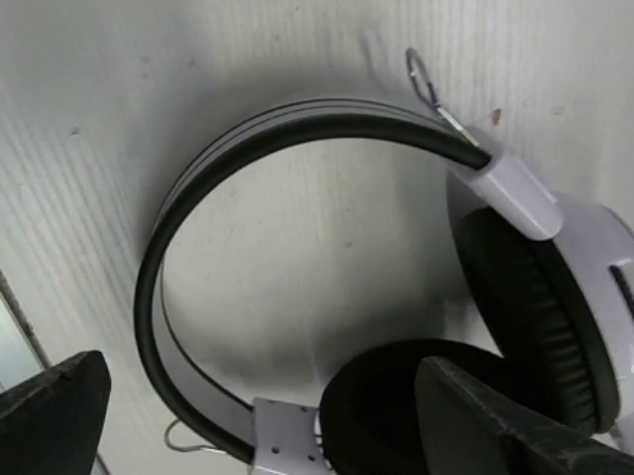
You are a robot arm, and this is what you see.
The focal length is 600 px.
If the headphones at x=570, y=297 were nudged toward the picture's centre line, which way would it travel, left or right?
left
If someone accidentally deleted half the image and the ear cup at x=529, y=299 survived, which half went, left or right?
left
